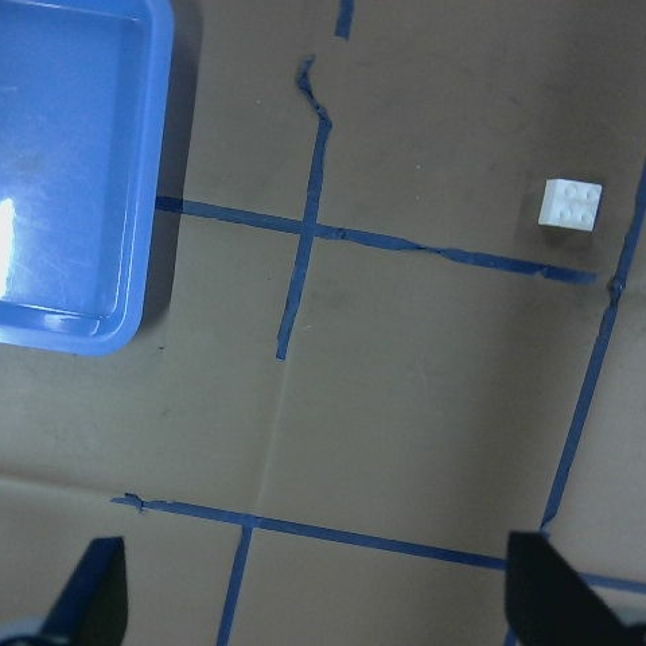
### From the gripper's perspective, how far above or below its aim is the torn tape strip near 241,555, in centimeters?
Down: 17.2 cm

### Along the line the hand is pointing, how far ahead of the fingertips does the torn tape strip near 241,555 lie, in centimeters?
~34.0 cm

### Sideways move to line up with the torn tape strip near 241,555, please. (in centimeters)
Left: 3.4 cm

